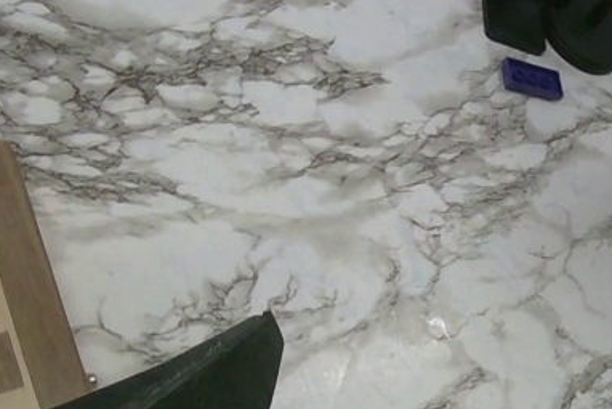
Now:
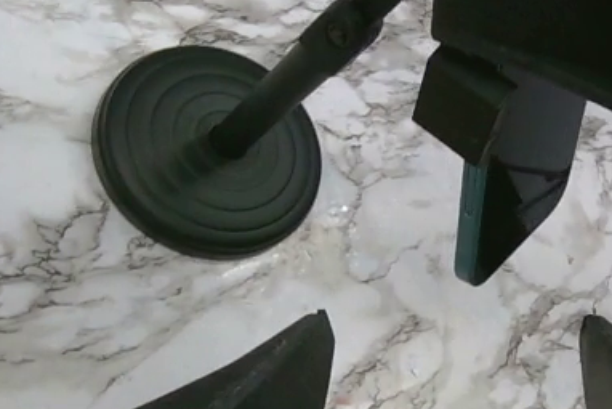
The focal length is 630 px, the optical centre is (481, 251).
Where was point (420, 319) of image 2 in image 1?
[484, 372]
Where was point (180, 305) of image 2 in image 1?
[300, 347]
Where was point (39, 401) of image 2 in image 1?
hidden
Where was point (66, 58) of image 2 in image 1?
[238, 176]
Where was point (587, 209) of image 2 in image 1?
out of view
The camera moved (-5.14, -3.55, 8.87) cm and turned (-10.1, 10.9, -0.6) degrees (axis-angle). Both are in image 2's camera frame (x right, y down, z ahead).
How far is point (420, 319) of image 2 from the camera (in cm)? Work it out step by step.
In image 1: (484, 372)
Lens distortion: small
Without the rotation = (484, 372) rotated by (10.1, -10.9, 0.6) degrees = (363, 260)
Shift in y = 260 - 319 = -59 px
Pixels from centre = 260 - 251 = 9 px
Depth = (focal length × move down - pixels from centre × move ahead) / shift = (630 × (-3.55) - 9 × 8.87) / (-59) = (-2236.5 - 79.83) / (-59) = -2316.33 / (-59) = 39.3 cm
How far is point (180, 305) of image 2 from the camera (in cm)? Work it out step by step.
In image 1: (300, 347)
Lens distortion: small
Without the rotation = (300, 347) rotated by (10.1, -10.9, 0.6) degrees = (163, 235)
Shift in y = 235 - 305 = -70 px
Pixels from centre = 235 - 251 = -16 px
Depth = (focal length × move down - pixels from centre × move ahead) / shift = (630 × (-3.55) - (-16) × 8.87) / (-70) = (-2236.5 - (-141.92)) / (-70) = -2094.58 / (-70) = 29.9 cm
